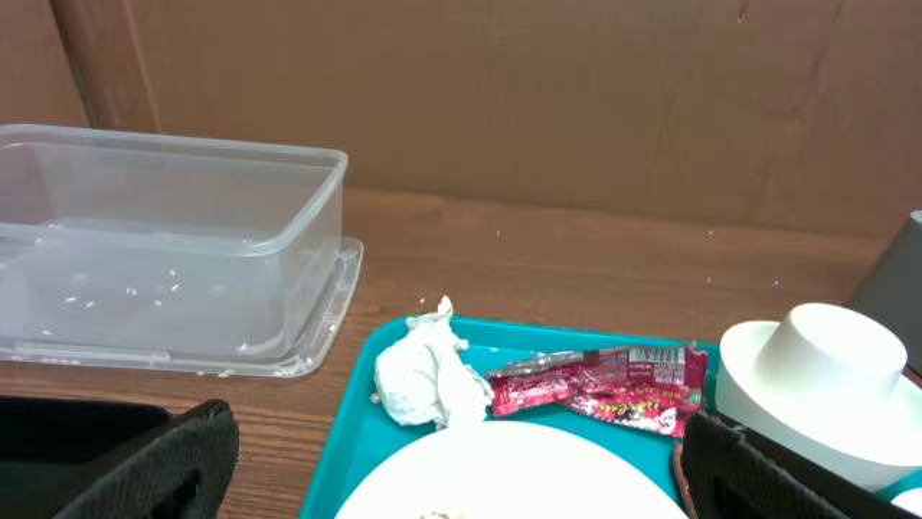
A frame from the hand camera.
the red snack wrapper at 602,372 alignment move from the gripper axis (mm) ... 94 right, 131 down
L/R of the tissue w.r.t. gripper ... left
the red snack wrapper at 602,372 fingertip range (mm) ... 238
